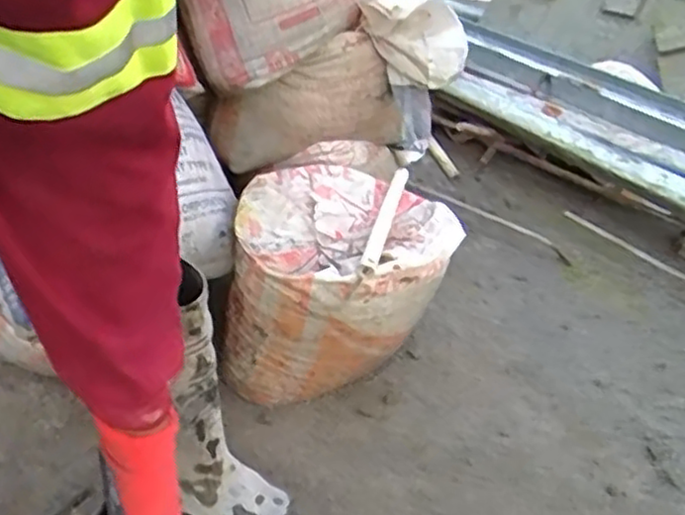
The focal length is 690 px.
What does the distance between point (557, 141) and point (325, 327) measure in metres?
0.745

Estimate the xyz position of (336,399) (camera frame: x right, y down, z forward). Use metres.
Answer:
(-0.009, 0.204, 0.984)

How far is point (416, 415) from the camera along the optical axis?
98.6 cm

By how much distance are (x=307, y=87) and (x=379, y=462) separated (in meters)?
0.554

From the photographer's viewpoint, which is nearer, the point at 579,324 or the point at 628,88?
the point at 579,324

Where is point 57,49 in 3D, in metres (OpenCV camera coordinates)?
(-0.110, -0.081, 0.266)

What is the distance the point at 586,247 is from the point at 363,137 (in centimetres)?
48.2

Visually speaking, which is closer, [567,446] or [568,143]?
[567,446]

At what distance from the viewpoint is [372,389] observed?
3.340 feet

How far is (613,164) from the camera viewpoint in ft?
4.225

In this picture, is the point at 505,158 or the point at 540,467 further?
the point at 505,158

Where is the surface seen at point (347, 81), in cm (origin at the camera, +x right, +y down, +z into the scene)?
(0.9, -27.4, 107.2)

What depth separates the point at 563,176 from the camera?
4.780 ft

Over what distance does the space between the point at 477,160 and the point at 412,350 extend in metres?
0.648

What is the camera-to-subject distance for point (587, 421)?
98.6 centimetres

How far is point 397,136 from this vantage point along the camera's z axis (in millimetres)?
1239

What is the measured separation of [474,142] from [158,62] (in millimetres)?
1327

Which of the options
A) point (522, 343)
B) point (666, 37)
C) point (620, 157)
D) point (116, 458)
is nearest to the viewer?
point (116, 458)

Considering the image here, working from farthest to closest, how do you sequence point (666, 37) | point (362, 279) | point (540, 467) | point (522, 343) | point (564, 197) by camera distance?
point (666, 37)
point (564, 197)
point (522, 343)
point (540, 467)
point (362, 279)

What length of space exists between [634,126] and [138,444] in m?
1.328

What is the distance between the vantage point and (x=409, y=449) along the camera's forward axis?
36.91 inches

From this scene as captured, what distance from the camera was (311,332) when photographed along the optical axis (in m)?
0.875

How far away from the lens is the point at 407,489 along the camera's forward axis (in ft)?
2.903
